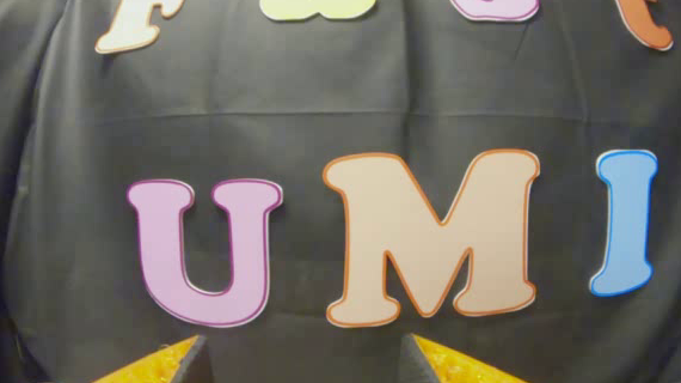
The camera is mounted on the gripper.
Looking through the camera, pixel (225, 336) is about 25.0 inches away.
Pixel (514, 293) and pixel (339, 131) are 17.2 inches apart.
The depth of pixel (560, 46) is 25.4 inches.
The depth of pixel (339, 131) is 25.6 inches.
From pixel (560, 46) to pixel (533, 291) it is 21.2 inches.
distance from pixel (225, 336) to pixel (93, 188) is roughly 17.0 inches
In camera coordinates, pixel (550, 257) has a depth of 23.8 inches.
